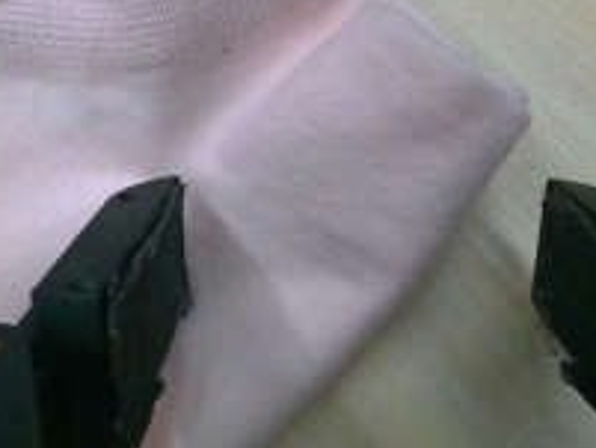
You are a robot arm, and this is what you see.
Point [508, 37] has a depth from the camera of 12 cm.
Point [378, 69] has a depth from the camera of 10 cm.
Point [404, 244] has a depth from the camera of 10 cm.
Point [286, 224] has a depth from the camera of 10 cm.
